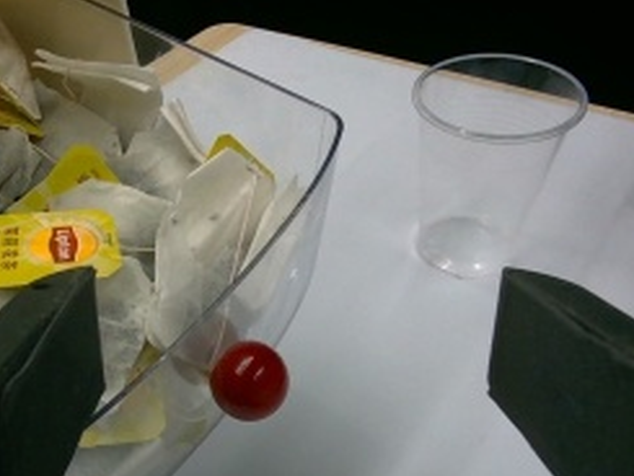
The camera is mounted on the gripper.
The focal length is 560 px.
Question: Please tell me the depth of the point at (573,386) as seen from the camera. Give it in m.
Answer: ~0.081 m

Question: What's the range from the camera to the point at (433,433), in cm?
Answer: ~23.7 cm

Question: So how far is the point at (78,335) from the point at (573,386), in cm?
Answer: ~7.2 cm

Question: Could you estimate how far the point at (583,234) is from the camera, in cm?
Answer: ~32.4 cm

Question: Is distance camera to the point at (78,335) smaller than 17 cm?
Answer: Yes

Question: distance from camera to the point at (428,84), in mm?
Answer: ~270 mm

